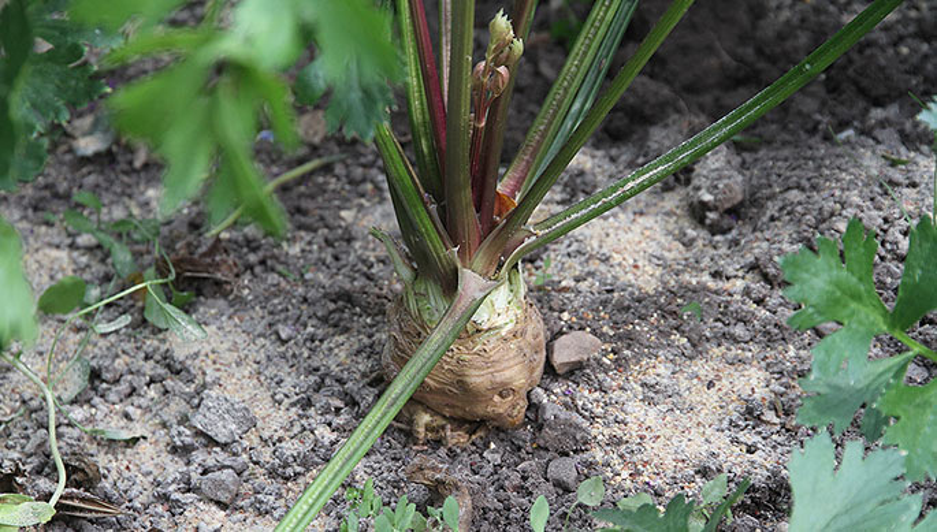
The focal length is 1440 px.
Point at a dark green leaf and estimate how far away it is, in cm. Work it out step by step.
Pixel: (847, 390)
Edges: (798, 417), (911, 356)
Size in pixels = √((911 - 798)² + (417 - 356)²) = 128 px
Actual size ≈ 6.2 cm
Distance = focal length × actual size / size in pixels = 1440 × 6.2 / 128 = 69.8 cm
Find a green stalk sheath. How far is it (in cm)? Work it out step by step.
Pixel: (415, 211)
Edges: (379, 125), (449, 287)
Size in pixels = √((449 - 379)² + (287 - 125)²) = 176 px
Actual size ≈ 9.8 cm
Distance = focal length × actual size / size in pixels = 1440 × 9.8 / 176 = 80.2 cm
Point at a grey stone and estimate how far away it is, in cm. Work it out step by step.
Pixel: (223, 417)
Edges: (196, 412), (253, 426)
Size in pixels = √((253 - 196)² + (426 - 412)²) = 59 px
Actual size ≈ 3.6 cm
Distance = focal length × actual size / size in pixels = 1440 × 3.6 / 59 = 87.9 cm
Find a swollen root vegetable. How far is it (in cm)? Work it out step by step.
Pixel: (476, 357)
Edges: (383, 357), (545, 357)
Size in pixels = 545 - 383 = 162 px
Actual size ≈ 9.4 cm
Distance = focal length × actual size / size in pixels = 1440 × 9.4 / 162 = 83.6 cm
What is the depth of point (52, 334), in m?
0.972
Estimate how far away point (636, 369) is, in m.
0.895
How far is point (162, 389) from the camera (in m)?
0.921
